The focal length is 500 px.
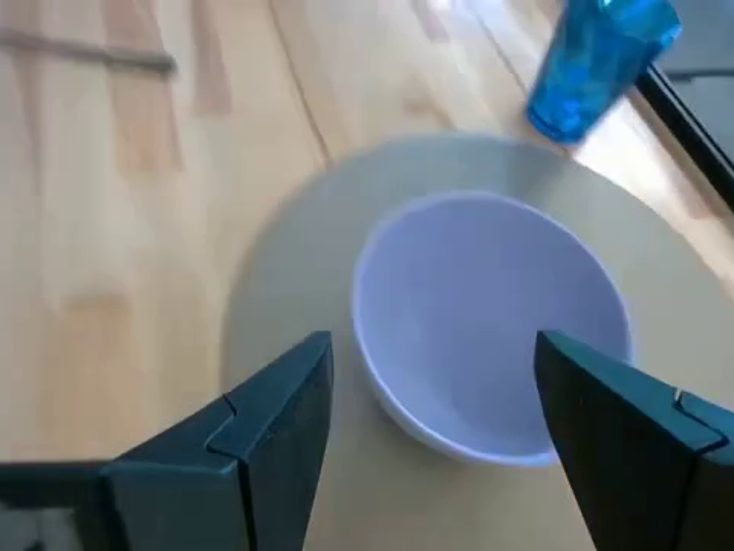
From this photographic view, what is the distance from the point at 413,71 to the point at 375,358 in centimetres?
29.8

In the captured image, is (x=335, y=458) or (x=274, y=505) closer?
(x=274, y=505)

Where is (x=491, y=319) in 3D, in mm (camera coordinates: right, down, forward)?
(80, 28, 315)

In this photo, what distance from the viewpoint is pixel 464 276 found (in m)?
0.310

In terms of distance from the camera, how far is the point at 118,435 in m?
0.266

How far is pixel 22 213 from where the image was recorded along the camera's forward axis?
12.73 inches

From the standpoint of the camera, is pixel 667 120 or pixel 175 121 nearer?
pixel 175 121

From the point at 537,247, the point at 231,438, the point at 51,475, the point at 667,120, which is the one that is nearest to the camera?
the point at 51,475

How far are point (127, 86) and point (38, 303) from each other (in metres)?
0.187

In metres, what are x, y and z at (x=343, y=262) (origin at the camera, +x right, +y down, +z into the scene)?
(-0.015, -0.009, 0.339)

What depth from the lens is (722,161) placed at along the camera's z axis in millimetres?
435

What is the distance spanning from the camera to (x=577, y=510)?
0.907 feet

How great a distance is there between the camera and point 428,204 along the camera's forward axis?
278mm

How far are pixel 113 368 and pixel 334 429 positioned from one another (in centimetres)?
12.6

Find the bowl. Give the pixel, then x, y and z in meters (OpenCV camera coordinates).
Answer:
(487, 323), at (0.077, 0.031, 0.315)

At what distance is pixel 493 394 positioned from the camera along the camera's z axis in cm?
29.2

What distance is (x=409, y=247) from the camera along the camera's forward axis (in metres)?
0.282

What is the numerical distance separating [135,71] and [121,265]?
17.9cm
